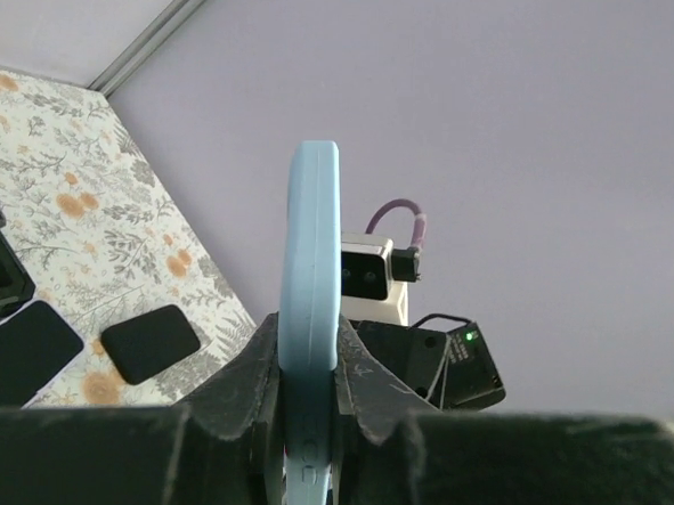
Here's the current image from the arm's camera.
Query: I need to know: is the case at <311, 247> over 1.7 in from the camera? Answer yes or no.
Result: Yes.
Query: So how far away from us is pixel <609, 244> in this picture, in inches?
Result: Around 28.8 in.
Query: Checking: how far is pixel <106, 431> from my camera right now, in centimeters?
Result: Around 3.3 cm.
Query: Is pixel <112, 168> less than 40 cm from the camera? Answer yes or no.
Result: No.
